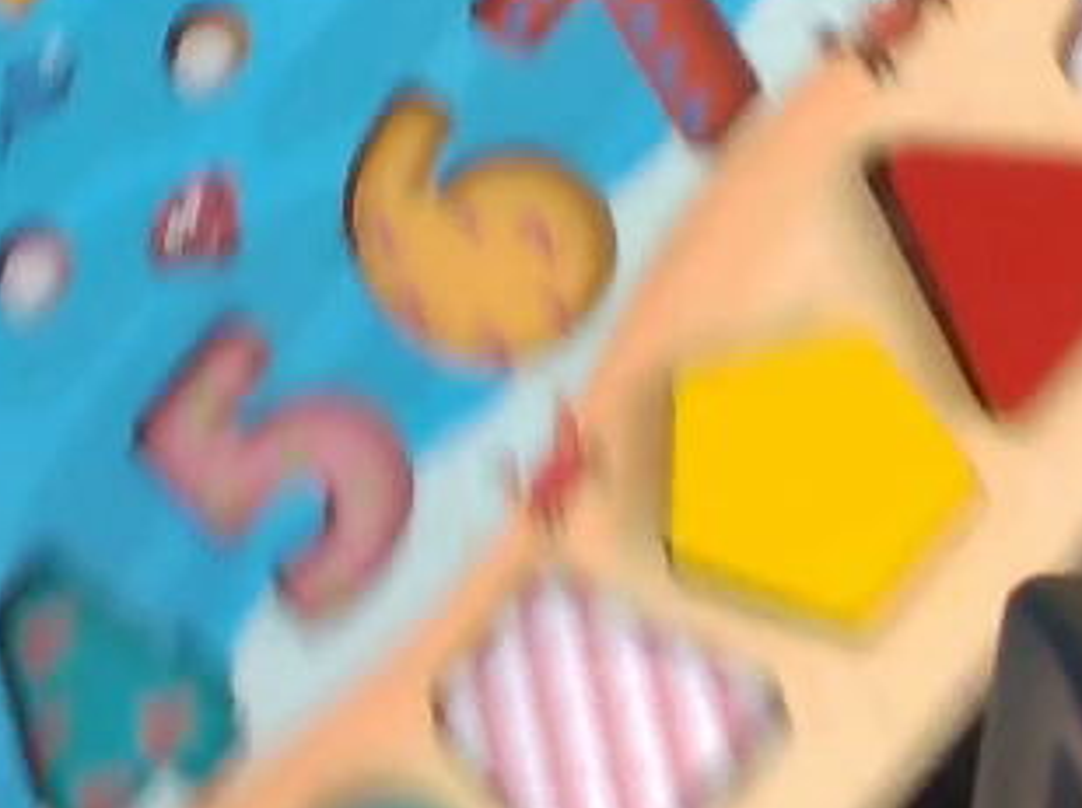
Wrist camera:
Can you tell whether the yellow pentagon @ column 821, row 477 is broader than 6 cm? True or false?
false
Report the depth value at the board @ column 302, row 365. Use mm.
Estimated at 273 mm.
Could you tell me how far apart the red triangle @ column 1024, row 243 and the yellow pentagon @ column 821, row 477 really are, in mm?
The distance is about 36 mm.
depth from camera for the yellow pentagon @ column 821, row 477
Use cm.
Estimated at 25.1 cm.
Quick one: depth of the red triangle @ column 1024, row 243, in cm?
I'd say 25.1 cm.
